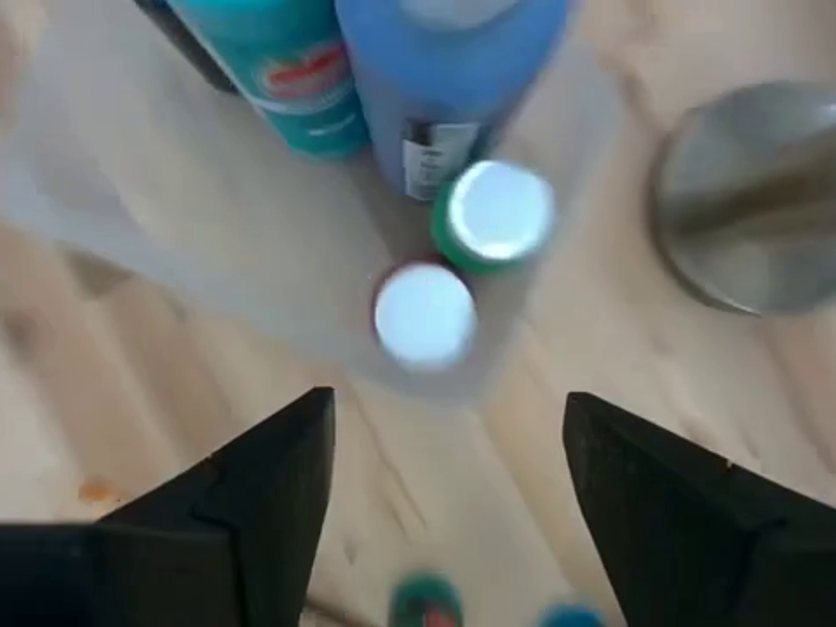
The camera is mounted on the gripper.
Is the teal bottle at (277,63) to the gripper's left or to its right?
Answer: left
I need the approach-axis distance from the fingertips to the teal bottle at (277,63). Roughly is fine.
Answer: 0.06 m
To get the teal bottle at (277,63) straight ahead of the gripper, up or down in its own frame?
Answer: up
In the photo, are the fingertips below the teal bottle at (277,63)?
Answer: yes
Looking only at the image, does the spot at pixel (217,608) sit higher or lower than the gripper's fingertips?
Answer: lower
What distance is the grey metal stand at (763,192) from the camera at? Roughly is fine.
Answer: 0.21 m
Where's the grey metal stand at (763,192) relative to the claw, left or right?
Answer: right
